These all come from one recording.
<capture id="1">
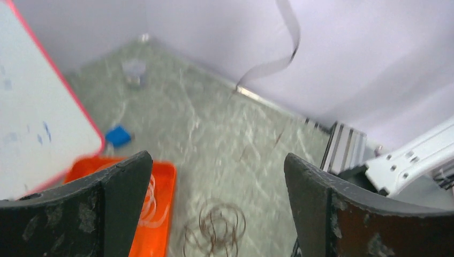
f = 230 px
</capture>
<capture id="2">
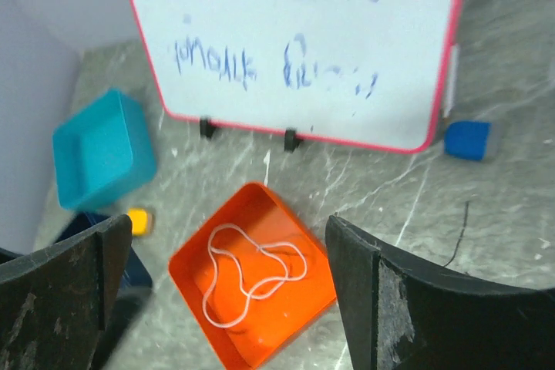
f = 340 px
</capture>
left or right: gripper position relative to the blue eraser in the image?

Left

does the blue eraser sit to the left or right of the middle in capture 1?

Left

